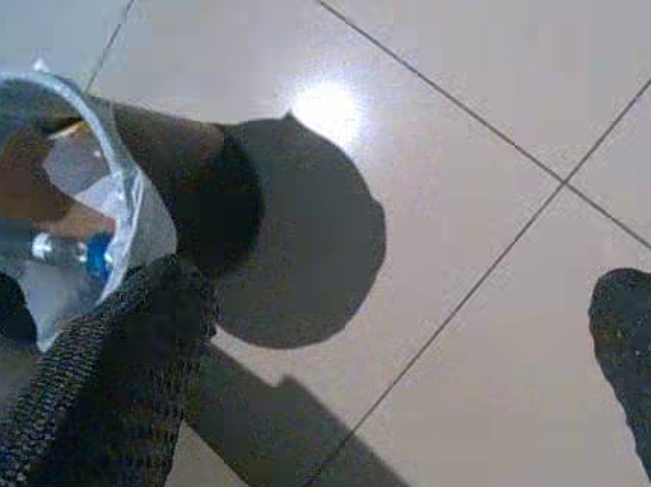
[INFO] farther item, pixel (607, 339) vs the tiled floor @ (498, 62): the tiled floor @ (498, 62)
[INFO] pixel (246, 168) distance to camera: 30.3 in
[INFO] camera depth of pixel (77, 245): 24.9 in
